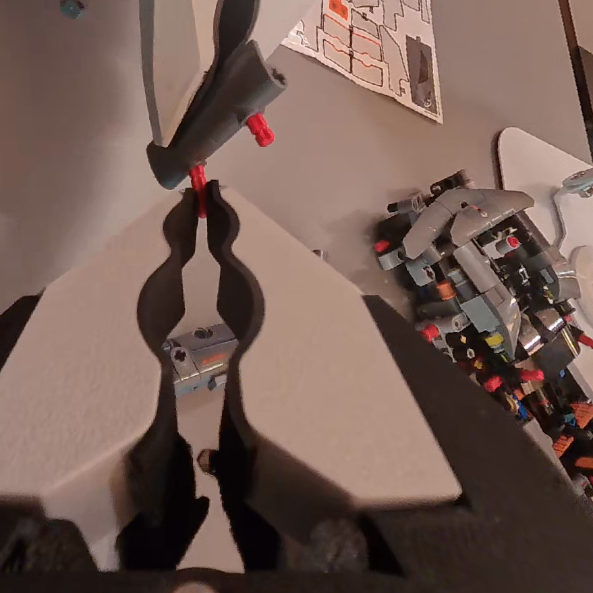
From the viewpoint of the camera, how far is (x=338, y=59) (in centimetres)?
32.2

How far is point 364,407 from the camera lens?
0.260 feet

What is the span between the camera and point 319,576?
0.057 m

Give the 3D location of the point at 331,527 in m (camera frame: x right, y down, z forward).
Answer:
(0.003, 0.025, 0.064)

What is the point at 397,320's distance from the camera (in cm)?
9.5

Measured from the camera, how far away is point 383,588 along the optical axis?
57mm

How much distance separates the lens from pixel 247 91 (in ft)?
0.433

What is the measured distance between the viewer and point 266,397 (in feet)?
0.257

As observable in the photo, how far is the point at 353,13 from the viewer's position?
0.340 m

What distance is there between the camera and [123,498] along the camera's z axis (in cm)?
7.1
